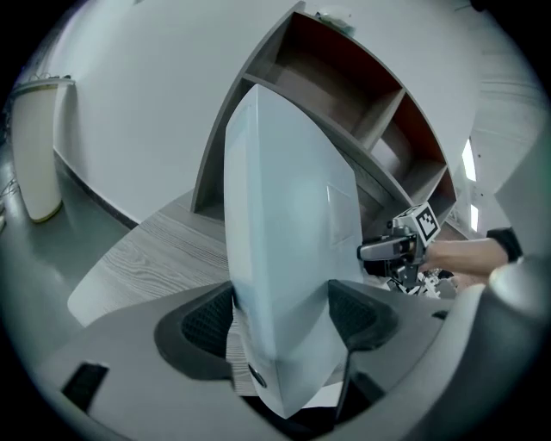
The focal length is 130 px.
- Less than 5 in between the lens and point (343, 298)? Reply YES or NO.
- YES
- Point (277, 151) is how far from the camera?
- I'd estimate 2.6 in.
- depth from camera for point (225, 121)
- Roughly 9.2 in from the viewpoint.
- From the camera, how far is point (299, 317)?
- I'd say 2.6 in.
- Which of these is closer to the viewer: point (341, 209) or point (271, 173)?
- Closer: point (271, 173)
